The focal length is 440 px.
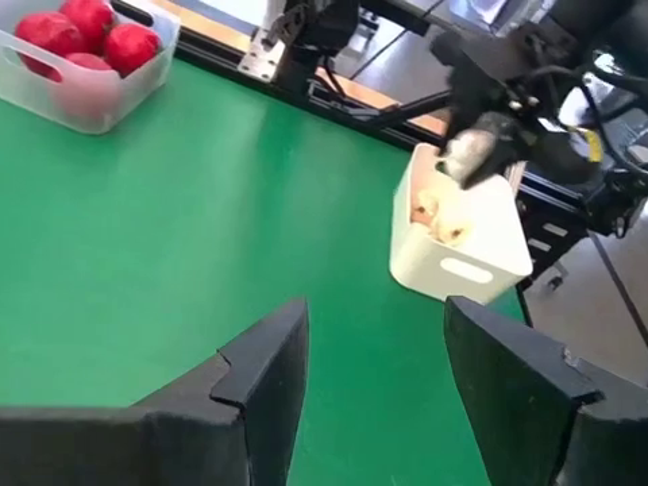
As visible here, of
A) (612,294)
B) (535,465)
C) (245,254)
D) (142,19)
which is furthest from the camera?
(612,294)

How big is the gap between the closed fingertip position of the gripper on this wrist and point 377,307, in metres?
0.362

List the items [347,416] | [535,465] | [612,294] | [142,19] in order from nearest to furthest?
[535,465], [347,416], [142,19], [612,294]

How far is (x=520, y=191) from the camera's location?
0.749 metres

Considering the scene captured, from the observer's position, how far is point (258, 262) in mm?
446

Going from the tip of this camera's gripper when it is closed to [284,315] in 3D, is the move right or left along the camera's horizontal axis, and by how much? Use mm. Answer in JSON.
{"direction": "left", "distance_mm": 22}

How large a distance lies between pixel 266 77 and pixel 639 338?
2.420 metres

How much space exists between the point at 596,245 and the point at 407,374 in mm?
2808

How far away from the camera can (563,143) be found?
0.334 m

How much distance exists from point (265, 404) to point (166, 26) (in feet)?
2.001

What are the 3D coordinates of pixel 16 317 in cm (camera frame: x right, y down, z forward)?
(-22.6, 5.5, 32.6)

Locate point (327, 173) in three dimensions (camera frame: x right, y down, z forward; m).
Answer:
(0.005, -0.094, 0.595)

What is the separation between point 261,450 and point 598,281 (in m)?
2.834

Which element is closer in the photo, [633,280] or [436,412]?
[436,412]

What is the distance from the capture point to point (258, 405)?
65 mm

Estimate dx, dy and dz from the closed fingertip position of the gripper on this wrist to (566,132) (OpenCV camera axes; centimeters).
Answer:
(17.7, -10.7, 22.9)

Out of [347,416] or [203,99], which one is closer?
[347,416]

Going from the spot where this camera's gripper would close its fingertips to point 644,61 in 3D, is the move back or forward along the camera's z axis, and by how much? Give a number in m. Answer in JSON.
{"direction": "forward", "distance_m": 0.179}

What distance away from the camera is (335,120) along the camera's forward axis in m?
0.694

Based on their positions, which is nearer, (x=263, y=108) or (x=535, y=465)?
(x=535, y=465)

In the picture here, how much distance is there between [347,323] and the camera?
0.436 meters

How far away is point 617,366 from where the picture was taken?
196.3 centimetres

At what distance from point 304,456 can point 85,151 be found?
0.369 m

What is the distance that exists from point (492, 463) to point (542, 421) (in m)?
0.023

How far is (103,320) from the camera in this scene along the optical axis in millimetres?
348

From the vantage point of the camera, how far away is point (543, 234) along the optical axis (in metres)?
0.799

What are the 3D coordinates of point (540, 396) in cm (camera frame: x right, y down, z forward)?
(3.3, 2.3, 6.4)
